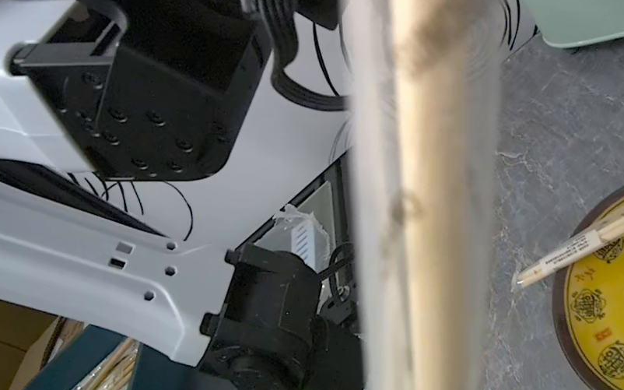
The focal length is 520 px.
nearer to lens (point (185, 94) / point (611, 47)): point (185, 94)
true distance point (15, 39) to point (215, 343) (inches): 8
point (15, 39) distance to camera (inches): 9
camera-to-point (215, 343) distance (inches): 14
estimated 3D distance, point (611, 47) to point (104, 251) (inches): 17
